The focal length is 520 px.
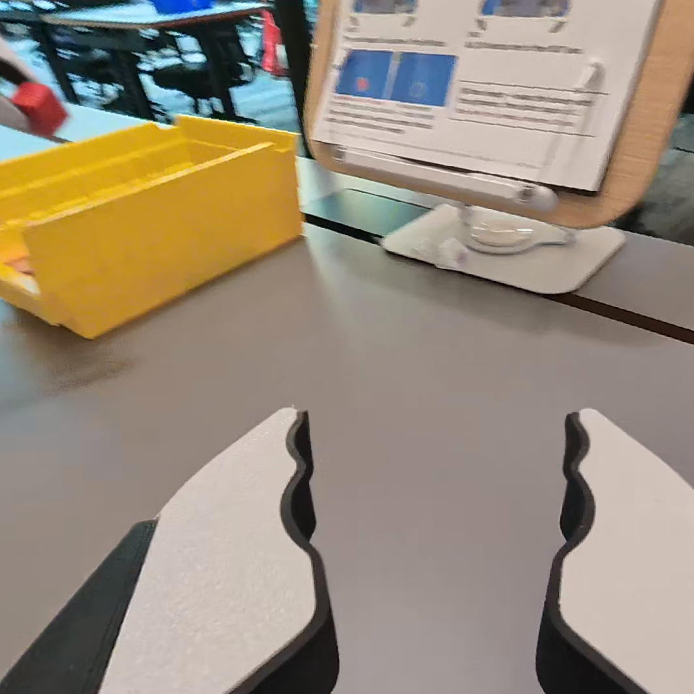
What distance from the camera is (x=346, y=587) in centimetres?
25.7

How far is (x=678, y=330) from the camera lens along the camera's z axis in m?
0.400

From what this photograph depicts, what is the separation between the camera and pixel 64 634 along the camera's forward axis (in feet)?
0.237

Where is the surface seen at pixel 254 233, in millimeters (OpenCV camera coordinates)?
(-87, -109, 603)

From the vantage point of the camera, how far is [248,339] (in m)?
0.482

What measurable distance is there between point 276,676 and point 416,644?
0.634 ft

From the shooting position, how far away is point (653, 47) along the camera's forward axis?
1.147 ft

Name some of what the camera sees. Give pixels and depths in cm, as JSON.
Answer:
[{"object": "white stand", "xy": [542, 265], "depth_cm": 51.4}, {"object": "yellow box", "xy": [165, 237], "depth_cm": 53.0}, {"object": "grey table", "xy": [421, 358], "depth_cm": 41.9}]

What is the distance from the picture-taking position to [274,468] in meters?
0.104

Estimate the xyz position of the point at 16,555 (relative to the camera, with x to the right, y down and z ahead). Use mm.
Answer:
(-184, 123, 317)

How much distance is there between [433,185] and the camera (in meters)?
0.448

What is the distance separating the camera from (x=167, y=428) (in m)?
0.392
